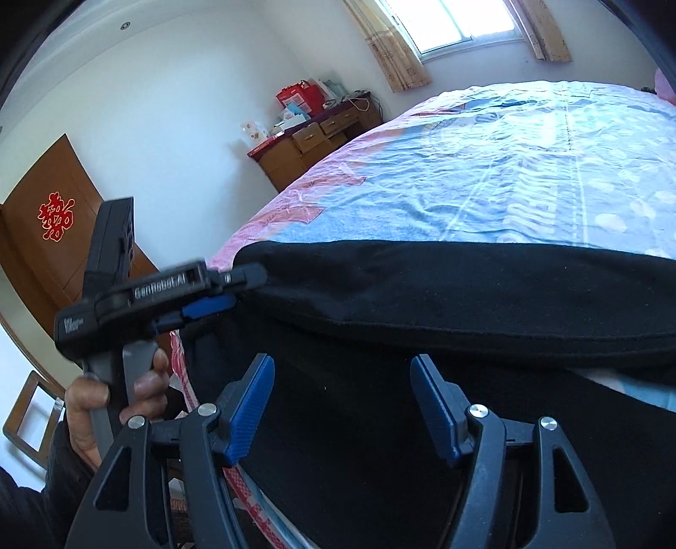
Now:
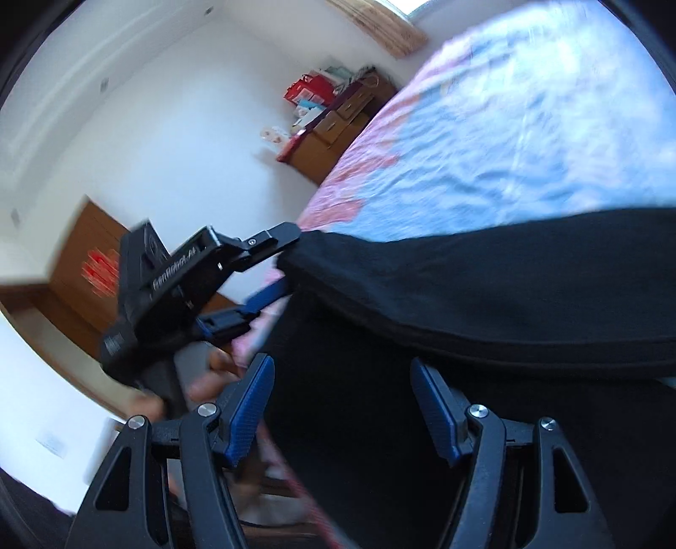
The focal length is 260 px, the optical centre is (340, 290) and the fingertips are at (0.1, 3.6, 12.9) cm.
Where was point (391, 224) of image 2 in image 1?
[345, 231]
